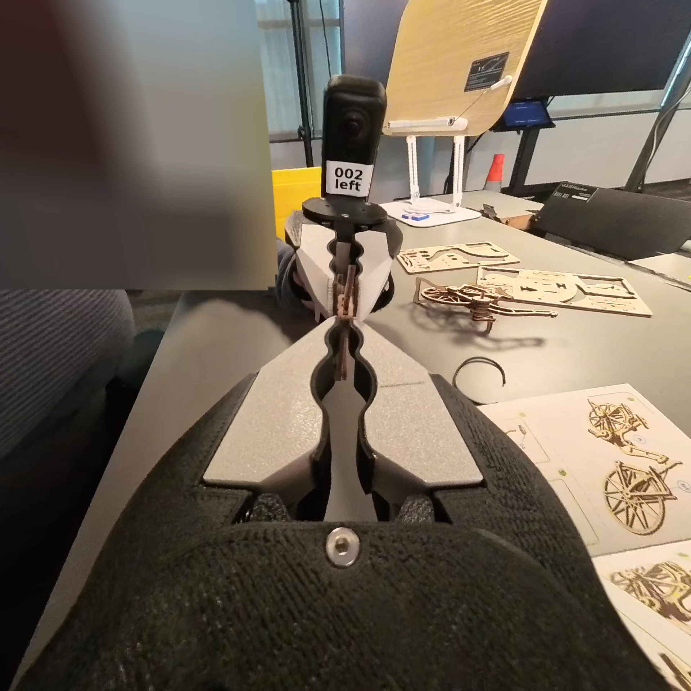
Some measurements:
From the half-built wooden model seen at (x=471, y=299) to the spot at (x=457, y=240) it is 10.7 inches.
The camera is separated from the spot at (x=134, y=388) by 14.8 inches.
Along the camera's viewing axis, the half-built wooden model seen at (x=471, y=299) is 11.3 inches out.
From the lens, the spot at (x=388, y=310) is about 13.2 inches away.
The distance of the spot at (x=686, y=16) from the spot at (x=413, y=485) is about 98.5 inches.
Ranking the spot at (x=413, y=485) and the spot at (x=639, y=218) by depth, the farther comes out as the spot at (x=639, y=218).
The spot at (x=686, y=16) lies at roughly 51.8 inches from the camera.
